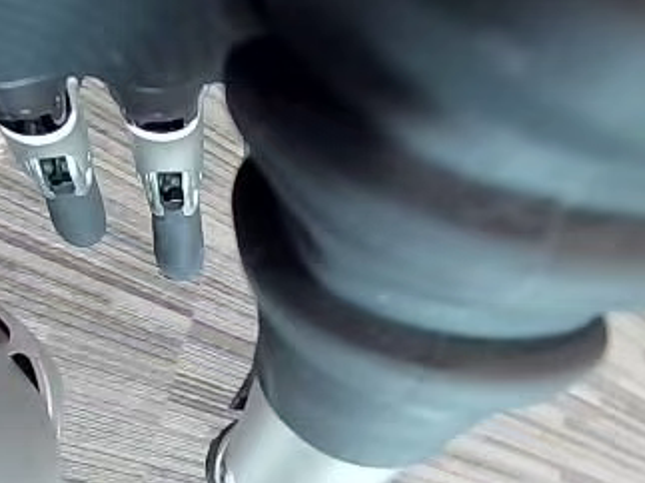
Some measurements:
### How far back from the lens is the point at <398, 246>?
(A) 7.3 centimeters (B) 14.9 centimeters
(A)

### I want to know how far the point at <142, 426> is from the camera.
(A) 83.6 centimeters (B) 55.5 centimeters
(B)

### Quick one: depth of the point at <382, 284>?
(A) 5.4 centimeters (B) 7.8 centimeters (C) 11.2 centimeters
(B)

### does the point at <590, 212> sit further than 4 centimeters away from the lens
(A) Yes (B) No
(A)

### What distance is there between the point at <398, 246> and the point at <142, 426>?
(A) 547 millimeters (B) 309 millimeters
(A)

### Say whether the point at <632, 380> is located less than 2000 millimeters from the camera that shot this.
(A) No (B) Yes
(B)

